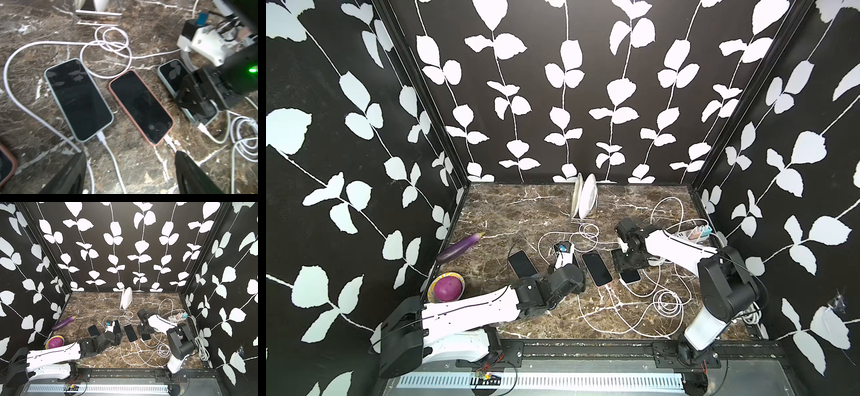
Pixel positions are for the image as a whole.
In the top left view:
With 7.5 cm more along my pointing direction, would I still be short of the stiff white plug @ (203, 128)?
yes

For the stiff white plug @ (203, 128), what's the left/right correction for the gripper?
right: 6.0 in

